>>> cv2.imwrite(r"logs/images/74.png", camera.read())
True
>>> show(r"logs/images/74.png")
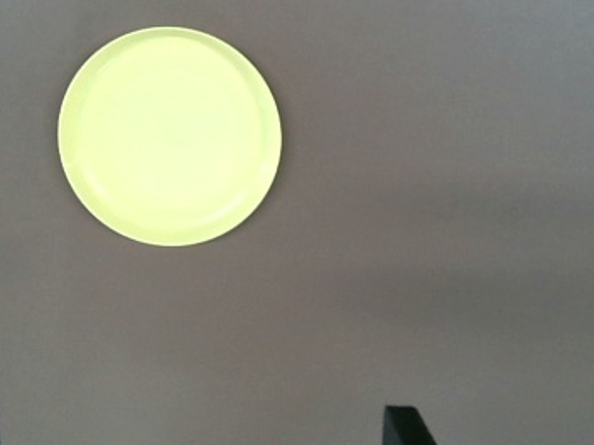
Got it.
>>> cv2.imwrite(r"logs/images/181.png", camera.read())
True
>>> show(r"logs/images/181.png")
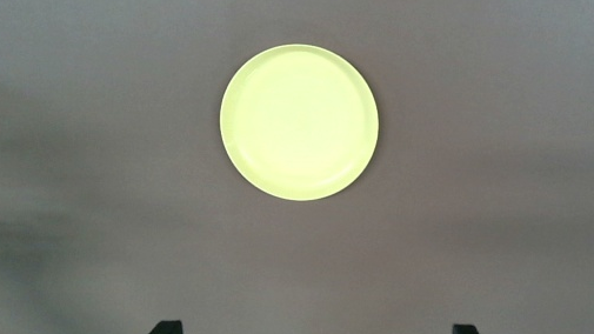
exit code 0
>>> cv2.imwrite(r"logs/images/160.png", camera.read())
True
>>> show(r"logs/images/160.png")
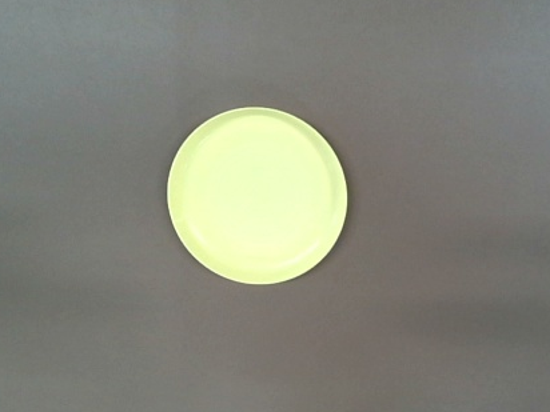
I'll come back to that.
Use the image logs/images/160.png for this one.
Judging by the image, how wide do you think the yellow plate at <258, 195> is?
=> 0.187 m
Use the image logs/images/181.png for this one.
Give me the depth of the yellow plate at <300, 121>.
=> 0.544 m
